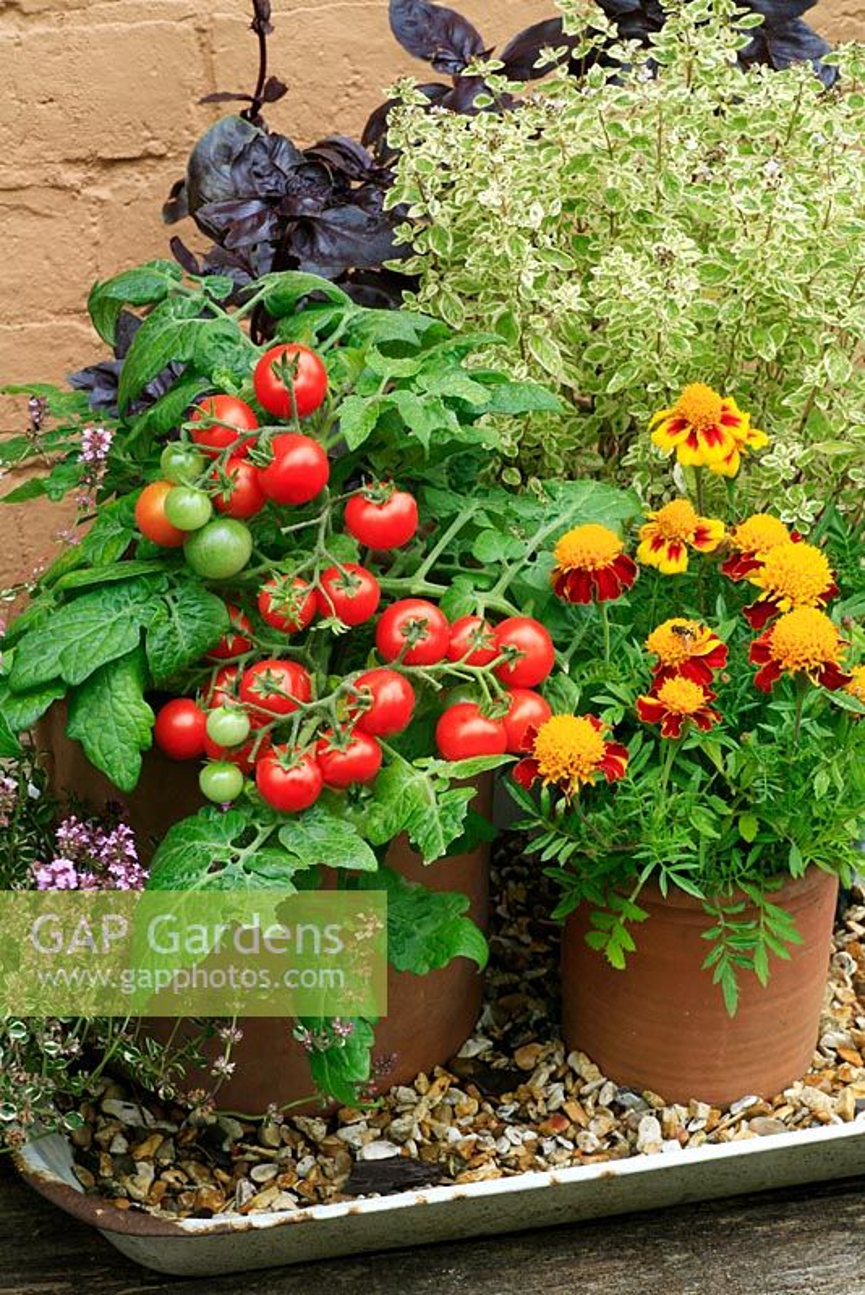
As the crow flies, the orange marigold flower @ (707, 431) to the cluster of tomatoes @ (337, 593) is 18.0 cm.
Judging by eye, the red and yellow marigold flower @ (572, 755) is 95.4 cm from the camera.
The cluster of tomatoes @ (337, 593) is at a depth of 95.3 cm.
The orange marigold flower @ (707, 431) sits 101.1 cm from the camera.
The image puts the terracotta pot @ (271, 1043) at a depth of 104.6 cm.
